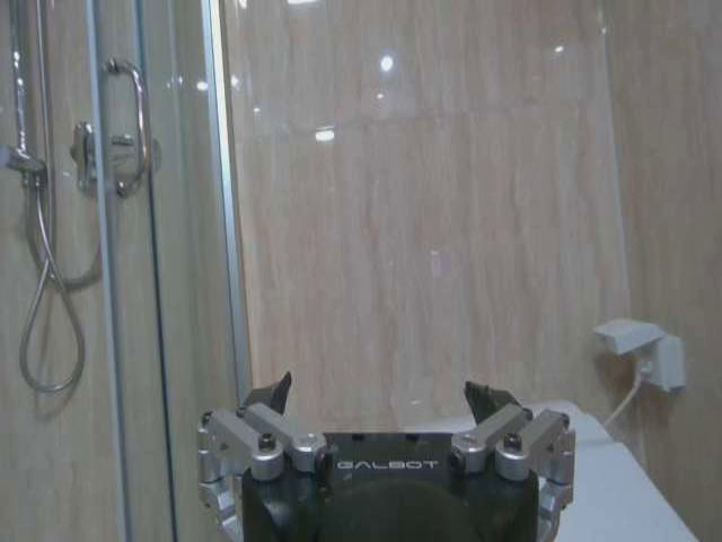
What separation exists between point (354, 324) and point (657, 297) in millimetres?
806

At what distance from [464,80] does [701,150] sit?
0.56 meters

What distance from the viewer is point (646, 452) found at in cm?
100.9

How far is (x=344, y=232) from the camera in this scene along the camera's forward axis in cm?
99.8

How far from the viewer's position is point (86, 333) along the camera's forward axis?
37.51 inches

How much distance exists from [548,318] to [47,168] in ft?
4.44

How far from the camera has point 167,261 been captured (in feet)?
2.02

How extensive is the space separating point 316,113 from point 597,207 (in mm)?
814

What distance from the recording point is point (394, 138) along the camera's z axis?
1014mm

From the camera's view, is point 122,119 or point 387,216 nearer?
point 122,119

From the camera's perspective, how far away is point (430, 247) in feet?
3.30

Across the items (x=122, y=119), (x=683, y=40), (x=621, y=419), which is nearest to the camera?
(x=122, y=119)

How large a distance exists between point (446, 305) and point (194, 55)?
79.1cm

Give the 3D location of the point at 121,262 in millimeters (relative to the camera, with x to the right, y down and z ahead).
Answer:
(-356, -16, 536)

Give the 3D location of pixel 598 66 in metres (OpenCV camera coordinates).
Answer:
(0.688, -0.465, 1.068)

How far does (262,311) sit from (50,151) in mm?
625

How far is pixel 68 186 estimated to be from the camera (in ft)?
3.14

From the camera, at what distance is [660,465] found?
990mm

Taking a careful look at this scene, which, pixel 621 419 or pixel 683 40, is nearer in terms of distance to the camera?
pixel 683 40

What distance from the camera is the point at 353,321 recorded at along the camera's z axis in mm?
983

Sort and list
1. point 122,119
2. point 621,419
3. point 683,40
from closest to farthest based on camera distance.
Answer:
1. point 122,119
2. point 683,40
3. point 621,419

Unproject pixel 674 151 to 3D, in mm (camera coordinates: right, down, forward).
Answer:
(756, -229, 887)
